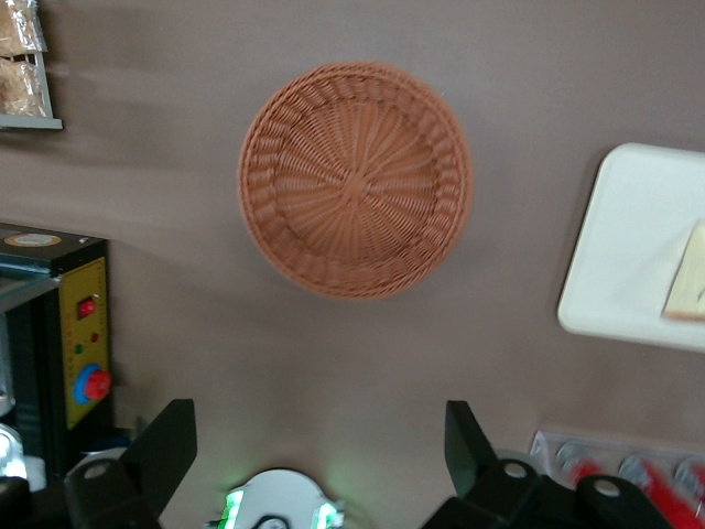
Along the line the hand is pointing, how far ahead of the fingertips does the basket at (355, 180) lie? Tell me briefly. 43.2 cm or so.
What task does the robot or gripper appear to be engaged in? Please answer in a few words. Possibly picking or placing tabletop items
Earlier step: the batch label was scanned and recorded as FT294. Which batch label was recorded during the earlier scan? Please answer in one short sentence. The recorded batch label was FT294.
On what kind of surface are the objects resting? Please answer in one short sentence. The objects rest on a plain, smooth, greyish-brown surface.
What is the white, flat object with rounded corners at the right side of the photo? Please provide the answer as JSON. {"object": "tray or board"}
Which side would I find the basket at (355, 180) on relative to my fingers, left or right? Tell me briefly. Right!
